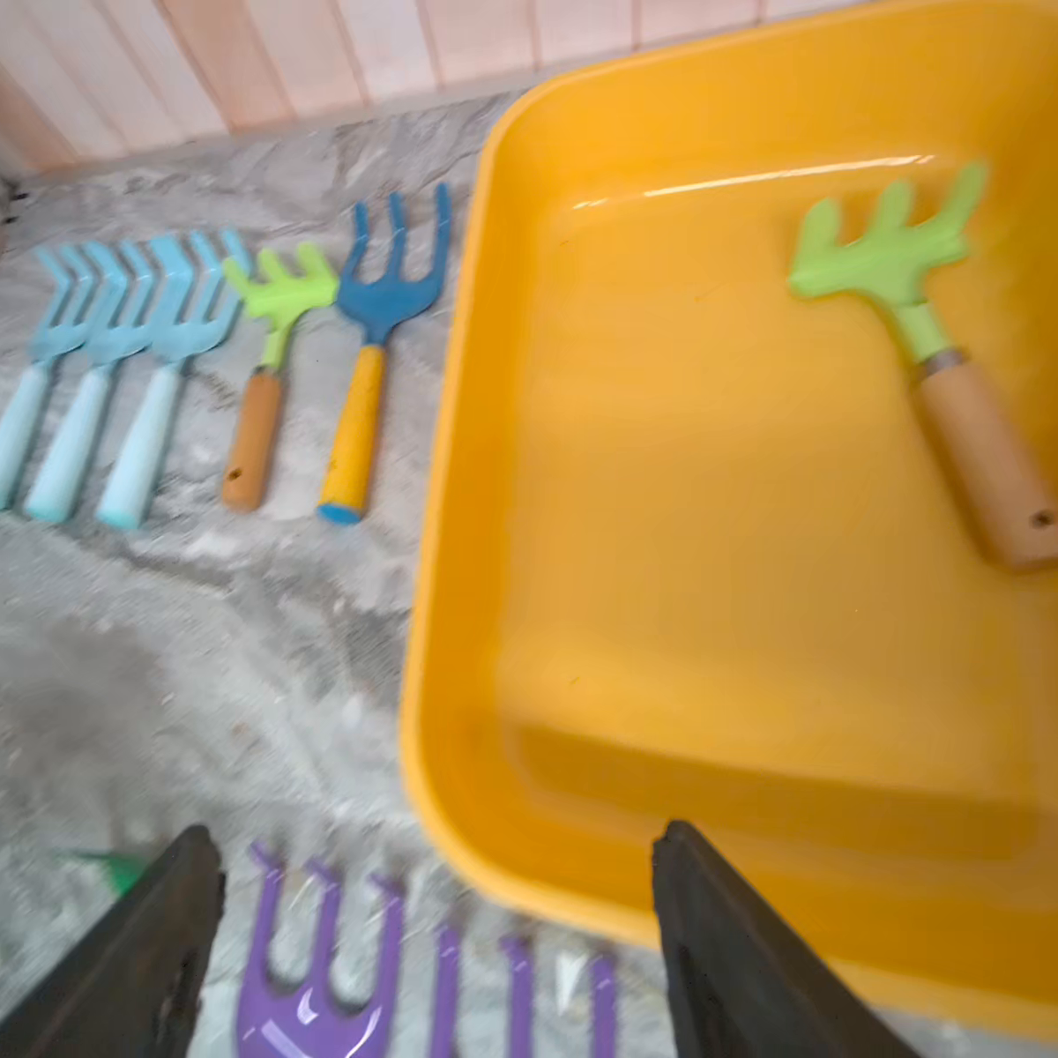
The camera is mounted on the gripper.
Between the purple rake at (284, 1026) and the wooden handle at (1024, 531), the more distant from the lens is the purple rake.
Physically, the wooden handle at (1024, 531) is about 8.3 cm in length.
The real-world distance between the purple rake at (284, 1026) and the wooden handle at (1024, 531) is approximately 35.5 cm.
